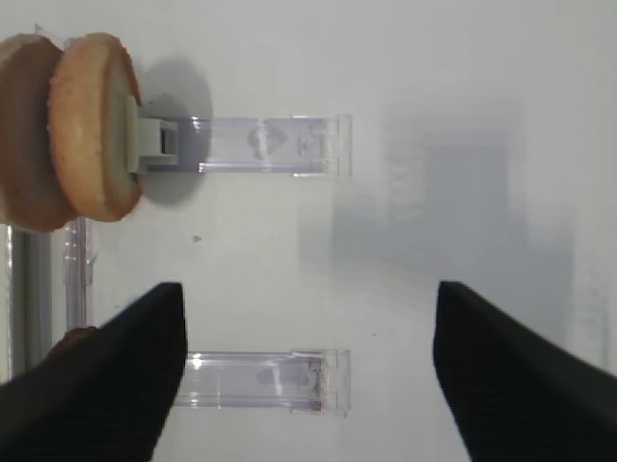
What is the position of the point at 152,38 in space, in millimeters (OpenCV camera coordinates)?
(-97, -110, 291)

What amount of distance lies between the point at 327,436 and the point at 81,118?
0.774ft

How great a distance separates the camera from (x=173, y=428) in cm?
30.5

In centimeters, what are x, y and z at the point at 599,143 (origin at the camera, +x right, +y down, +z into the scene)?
(17.6, -4.4, 29.0)

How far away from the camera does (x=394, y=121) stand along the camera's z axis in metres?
0.291

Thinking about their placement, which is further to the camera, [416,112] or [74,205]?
[416,112]

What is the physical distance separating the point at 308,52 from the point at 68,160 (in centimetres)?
15.3

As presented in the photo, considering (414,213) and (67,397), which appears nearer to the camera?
(67,397)

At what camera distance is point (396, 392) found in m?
0.301

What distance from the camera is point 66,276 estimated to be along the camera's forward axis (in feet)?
0.986

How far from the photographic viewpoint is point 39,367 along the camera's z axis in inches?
3.15

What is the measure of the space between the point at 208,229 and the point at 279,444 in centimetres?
14.5

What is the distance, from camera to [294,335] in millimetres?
300

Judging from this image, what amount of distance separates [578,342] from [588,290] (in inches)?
1.32

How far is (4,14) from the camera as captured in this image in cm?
29.3

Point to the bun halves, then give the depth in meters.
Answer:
(94, 128), 0.202 meters

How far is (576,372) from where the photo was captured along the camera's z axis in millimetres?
77

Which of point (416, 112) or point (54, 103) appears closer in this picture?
point (54, 103)
